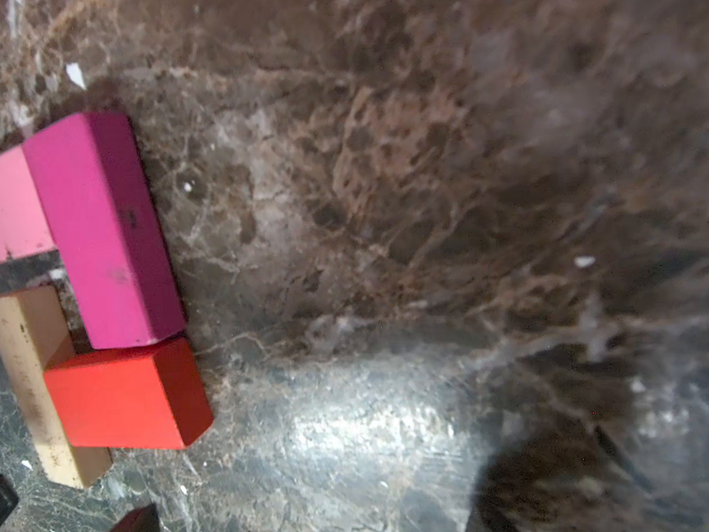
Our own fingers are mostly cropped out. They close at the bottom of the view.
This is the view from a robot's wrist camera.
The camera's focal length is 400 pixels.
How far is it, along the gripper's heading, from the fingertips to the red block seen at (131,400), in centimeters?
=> Looks like 3.6 centimeters.
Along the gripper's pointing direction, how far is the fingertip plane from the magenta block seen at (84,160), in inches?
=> About 1.8 inches.
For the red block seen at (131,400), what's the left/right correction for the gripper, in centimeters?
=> I'd say 5.7 centimeters to the left.
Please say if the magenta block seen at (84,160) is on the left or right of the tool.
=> Pretty sure it's left.
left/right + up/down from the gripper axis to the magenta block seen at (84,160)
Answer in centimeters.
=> Shift 6.0 centimeters to the left and 7.2 centimeters up.
